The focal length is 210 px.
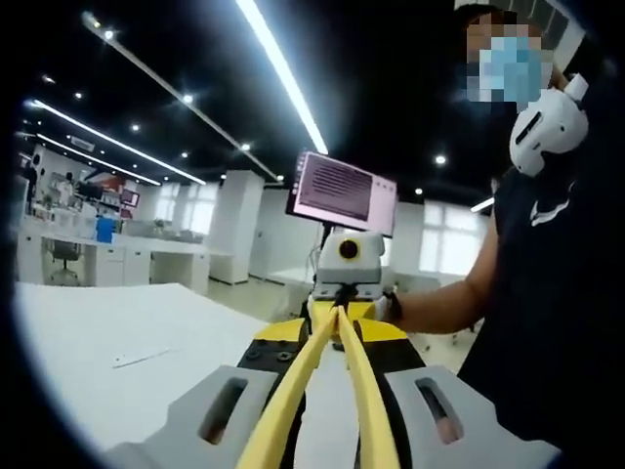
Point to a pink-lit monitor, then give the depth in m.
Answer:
(342, 191), 1.038 m

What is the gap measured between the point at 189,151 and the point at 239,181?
151.0 centimetres

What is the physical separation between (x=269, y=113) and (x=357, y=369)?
325.2 centimetres

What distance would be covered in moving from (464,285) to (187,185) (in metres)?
6.67

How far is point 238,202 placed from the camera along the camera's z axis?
4218 mm

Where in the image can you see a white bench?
(117, 342)

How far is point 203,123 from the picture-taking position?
2.77 m

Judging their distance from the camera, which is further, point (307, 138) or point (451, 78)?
point (307, 138)

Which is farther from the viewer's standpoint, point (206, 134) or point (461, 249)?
point (461, 249)

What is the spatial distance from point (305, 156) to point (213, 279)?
4114 millimetres

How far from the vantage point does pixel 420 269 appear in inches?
177.51

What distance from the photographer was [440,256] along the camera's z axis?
446.8 centimetres

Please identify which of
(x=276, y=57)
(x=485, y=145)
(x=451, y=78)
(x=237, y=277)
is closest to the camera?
(x=276, y=57)

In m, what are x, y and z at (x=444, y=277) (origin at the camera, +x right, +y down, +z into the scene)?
(2.784, 1.113, 4.301)

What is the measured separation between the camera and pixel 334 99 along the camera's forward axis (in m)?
2.26

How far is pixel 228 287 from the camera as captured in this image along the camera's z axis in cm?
371.8

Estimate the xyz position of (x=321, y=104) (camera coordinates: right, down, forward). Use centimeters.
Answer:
(-8.9, -168.8, 237.2)

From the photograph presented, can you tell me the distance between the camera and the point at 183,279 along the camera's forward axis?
254.2 centimetres

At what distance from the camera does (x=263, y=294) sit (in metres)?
3.85
